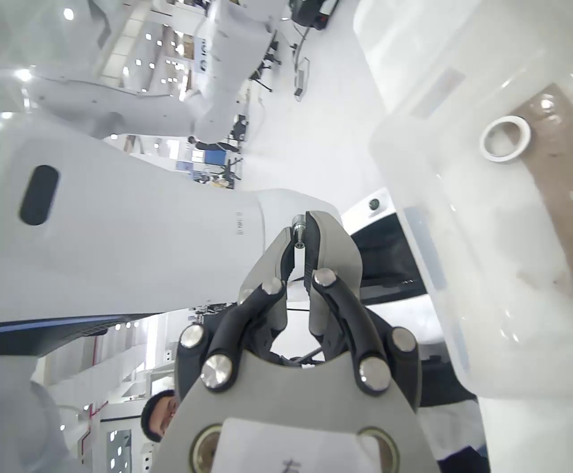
Operator: Which is at a greater distance from the camera, point (526, 299) or point (291, 217)? Reply in plain English.
Robot: I'd go with point (291, 217).
Operator: Which is at a greater distance from the camera, point (114, 127) or point (136, 62)? Reply in plain English.
Robot: I'd go with point (136, 62).
Operator: Which is at a greater distance from the camera, point (440, 437) or point (200, 359)? Reply in plain English.
Robot: I'd go with point (440, 437).
Operator: Estimate how far from the lens point (455, 302) is. In cm, please. Roughly is fine. Reply in plain English.
Robot: About 27 cm from the camera.
Operator: Please determine how far apart point (200, 359) and point (114, 127) are. In cm, please. Roughly is fine. Reply in plain English.
Robot: My estimate is 51 cm.
